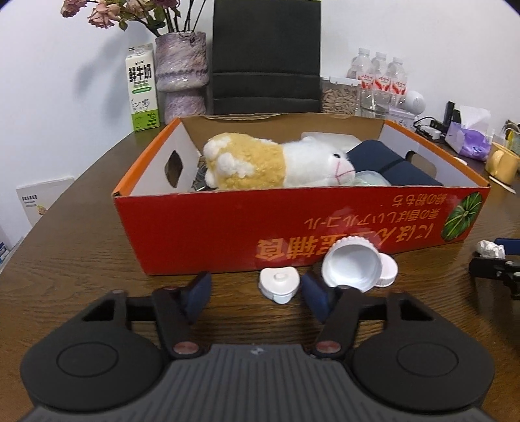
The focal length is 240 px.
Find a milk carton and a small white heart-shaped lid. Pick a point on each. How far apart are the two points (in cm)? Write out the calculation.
Milk carton: at (142, 88), depth ≈ 49.8 cm
Small white heart-shaped lid: at (277, 288), depth ≈ 15.6 cm
Difference in the image plane ≈ 48.1 cm
Depth difference = 49.8 - 15.6 = 34.2 cm
Distance = sqrt(difference in the image plane^2 + depth difference^2) = sqrt(48.1^2 + 34.2^2) = 59.0 cm
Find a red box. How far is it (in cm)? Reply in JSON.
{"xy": [208, 227], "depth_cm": 14.5}
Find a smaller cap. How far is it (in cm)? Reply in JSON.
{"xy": [388, 273], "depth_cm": 16.1}
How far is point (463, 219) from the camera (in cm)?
17.5
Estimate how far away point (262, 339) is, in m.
0.136
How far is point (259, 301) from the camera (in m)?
0.159
